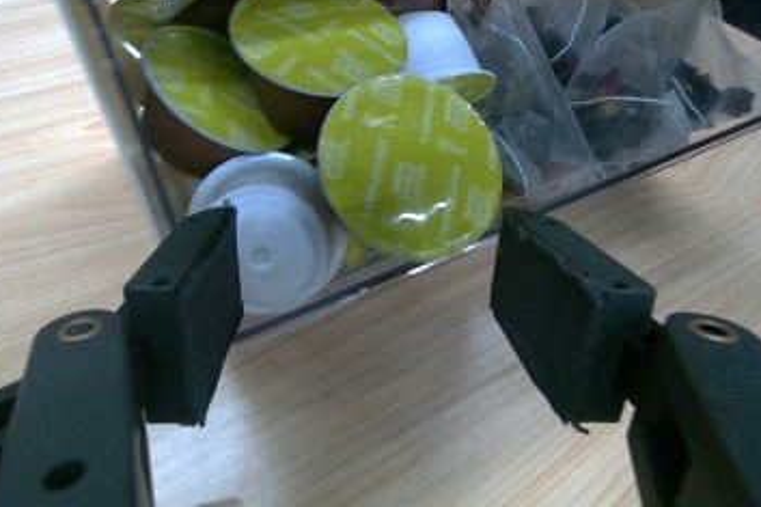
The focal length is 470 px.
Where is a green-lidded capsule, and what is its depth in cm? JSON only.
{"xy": [408, 169], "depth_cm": 12.4}
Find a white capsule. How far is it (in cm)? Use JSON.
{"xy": [274, 242], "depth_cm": 12.1}
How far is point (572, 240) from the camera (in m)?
0.089
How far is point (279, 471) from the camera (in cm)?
16.4
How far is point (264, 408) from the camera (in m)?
0.176
